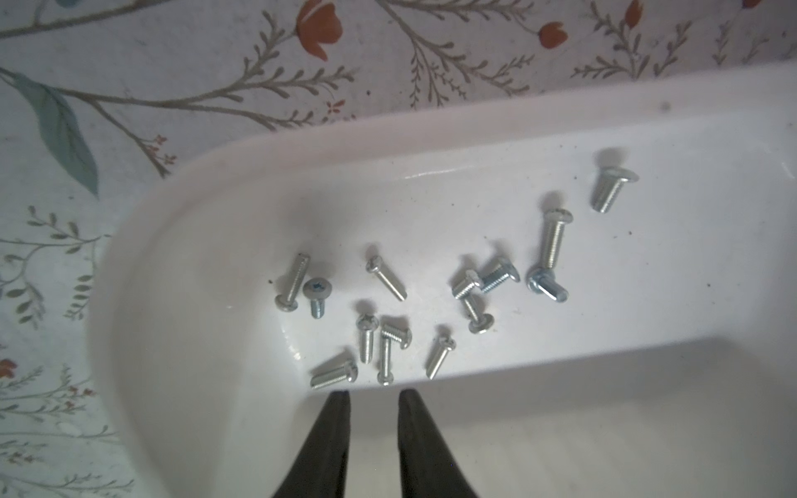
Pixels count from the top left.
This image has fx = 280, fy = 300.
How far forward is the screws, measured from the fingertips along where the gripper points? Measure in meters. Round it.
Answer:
The screws: 0.04 m.
